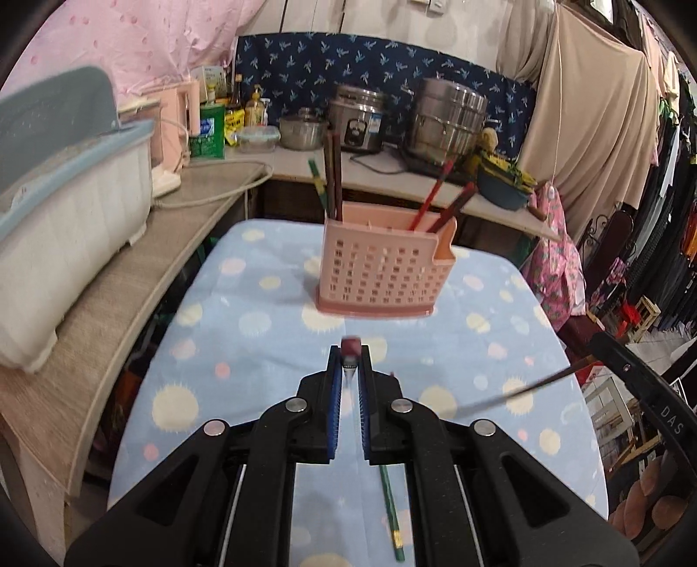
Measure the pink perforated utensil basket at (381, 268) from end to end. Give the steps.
Physical size ≈ 15.9 cm
Edge pixels: (381, 317), (394, 207)
Size in pixels = √((394 − 381)² + (317 − 207)²) = 111 px
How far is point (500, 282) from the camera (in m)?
0.520
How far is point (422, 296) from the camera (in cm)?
38.5
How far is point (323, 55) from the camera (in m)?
0.857
